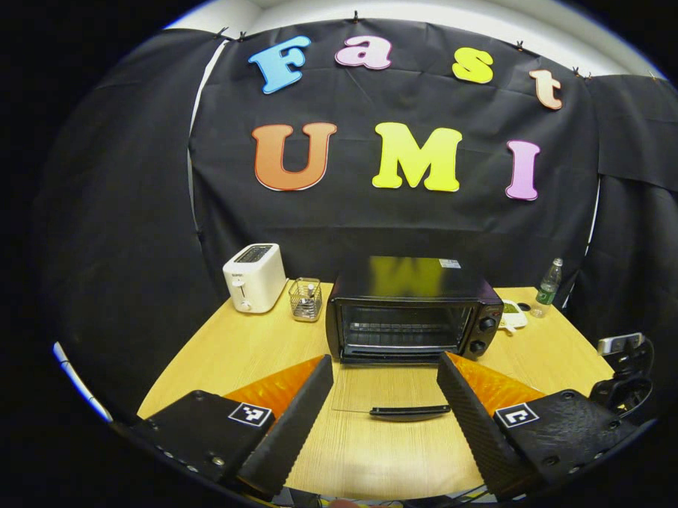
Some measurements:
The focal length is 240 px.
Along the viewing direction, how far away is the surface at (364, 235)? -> roughly 83.4 centimeters
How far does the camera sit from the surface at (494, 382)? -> roughly 8.4 centimeters
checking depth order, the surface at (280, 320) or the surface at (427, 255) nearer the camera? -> the surface at (280, 320)
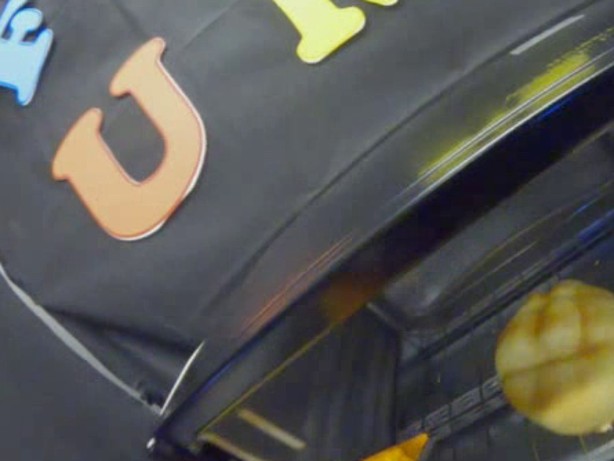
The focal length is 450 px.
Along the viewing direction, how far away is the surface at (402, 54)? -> roughly 61.1 centimeters
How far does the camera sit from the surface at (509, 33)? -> roughly 54.4 centimeters
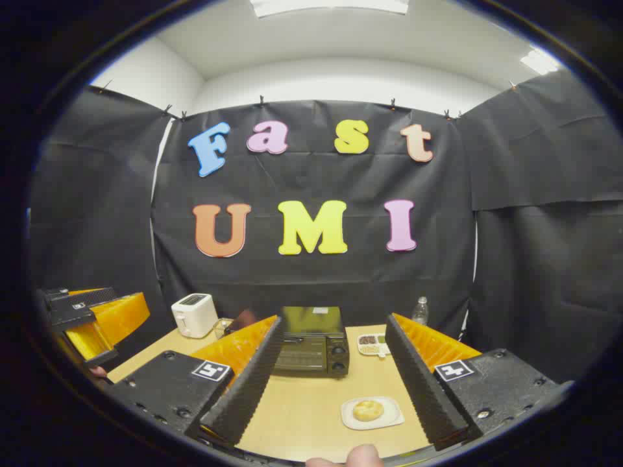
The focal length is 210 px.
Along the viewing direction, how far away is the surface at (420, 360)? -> roughly 7.3 centimeters
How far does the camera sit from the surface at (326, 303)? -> roughly 102.3 centimeters
